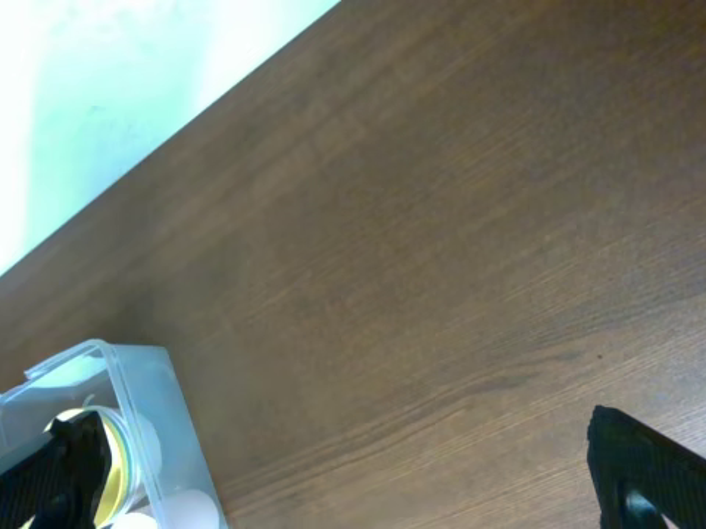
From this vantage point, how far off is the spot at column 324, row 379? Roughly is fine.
About 0.46 metres.

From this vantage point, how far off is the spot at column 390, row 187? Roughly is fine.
About 0.46 metres.

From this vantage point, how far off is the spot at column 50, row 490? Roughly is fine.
About 0.08 metres.

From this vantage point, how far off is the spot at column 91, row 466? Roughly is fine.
About 0.09 metres.

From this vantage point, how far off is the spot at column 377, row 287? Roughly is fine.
About 0.46 metres.

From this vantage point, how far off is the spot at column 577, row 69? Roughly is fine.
About 0.42 metres.

